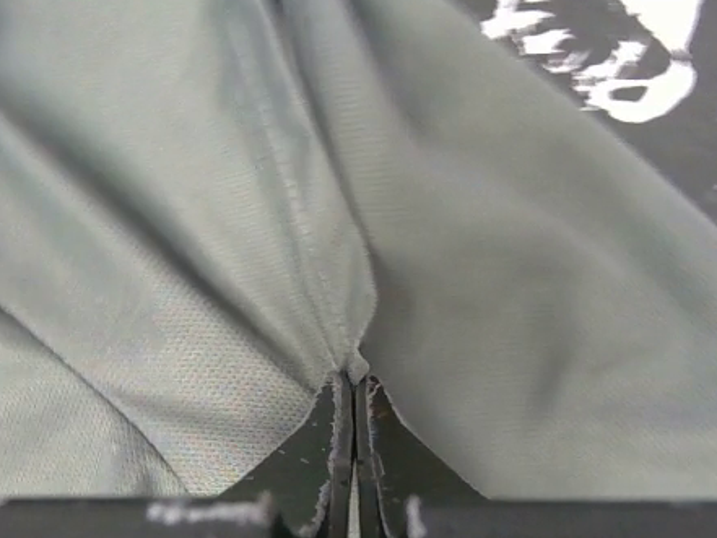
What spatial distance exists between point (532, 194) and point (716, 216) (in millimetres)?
45

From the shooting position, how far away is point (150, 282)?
159mm

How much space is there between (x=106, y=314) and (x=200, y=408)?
0.035 m

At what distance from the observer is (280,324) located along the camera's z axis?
0.510 feet

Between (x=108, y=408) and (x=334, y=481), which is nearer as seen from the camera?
(x=334, y=481)

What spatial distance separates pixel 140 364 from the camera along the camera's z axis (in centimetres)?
15.8

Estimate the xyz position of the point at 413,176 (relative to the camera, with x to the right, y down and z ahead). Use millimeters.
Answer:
(14, -23, 159)

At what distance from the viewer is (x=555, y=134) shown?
15.8 centimetres

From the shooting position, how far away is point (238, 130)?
0.162 m

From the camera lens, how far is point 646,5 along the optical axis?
0.160 m

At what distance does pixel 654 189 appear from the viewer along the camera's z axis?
5.94 inches

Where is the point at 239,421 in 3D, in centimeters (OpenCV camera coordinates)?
(-2.9, 3.7, 15.2)

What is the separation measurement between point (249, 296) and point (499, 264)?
62 millimetres

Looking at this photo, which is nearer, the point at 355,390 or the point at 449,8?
the point at 355,390

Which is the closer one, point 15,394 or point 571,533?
point 571,533

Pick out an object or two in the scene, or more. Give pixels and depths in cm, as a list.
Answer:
- fabric (126, 236): 16.2 cm

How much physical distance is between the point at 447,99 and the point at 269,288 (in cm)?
6.5

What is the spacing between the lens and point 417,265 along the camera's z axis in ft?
0.522
